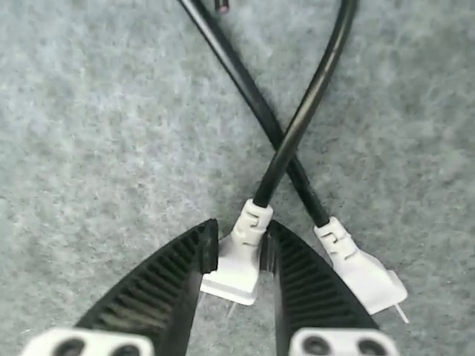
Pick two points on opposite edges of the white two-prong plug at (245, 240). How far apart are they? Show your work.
Actual span ≈ 3.8 cm
Edge pixels: (225, 298), (258, 206)
Span in the image = √((258 − 225)² + (298 − 206)²) = 98 px
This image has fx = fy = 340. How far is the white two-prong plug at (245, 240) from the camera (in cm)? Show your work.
Distance = focal length × actual span ÷ span in the image = 340 × 3.8 ÷ 98 = 13.2 cm
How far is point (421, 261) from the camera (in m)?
0.14
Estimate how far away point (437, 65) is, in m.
0.11
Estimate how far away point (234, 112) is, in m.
0.12
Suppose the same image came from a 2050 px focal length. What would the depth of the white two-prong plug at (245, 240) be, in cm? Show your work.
Distance = focal length × actual span ÷ span in the image = 2050 × 3.8 ÷ 98 = 79.5 cm
